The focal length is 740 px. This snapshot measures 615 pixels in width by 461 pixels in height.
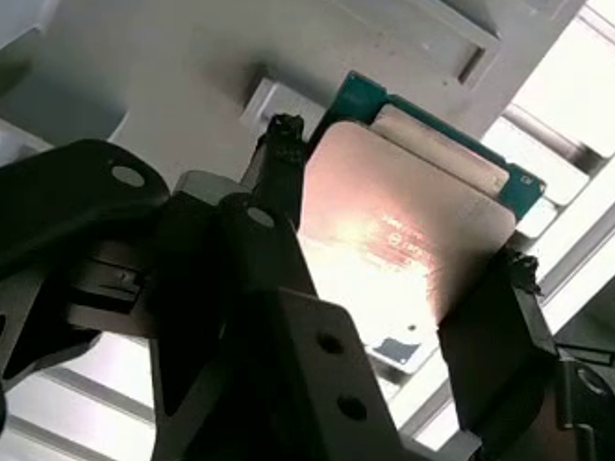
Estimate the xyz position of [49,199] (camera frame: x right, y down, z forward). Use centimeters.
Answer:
(-3.3, -0.4, 9.6)

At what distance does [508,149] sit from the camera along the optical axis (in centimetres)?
26.1

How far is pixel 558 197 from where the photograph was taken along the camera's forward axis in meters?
0.27

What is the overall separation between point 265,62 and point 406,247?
12.0cm

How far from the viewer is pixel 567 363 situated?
0.387 ft

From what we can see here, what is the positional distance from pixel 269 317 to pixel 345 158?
0.183 feet

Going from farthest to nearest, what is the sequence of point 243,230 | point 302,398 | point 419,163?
point 419,163, point 243,230, point 302,398

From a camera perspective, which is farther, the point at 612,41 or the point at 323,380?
the point at 612,41

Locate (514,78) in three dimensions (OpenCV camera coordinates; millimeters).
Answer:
(68, -49, 241)

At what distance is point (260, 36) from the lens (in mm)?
240

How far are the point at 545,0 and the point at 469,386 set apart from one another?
123mm

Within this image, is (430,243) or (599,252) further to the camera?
(599,252)

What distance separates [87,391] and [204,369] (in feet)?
0.83

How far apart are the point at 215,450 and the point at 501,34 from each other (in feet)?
0.63

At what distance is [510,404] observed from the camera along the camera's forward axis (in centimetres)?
12.6

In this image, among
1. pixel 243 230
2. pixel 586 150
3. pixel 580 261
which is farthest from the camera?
pixel 580 261

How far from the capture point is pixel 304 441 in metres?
0.07

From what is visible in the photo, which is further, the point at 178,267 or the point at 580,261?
the point at 580,261

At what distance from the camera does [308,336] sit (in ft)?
0.28

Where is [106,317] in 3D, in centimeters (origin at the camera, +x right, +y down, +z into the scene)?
(-2.8, 1.2, 10.4)

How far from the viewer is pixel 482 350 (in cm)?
13.7

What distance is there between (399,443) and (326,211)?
0.227 feet

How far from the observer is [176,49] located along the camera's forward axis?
243mm
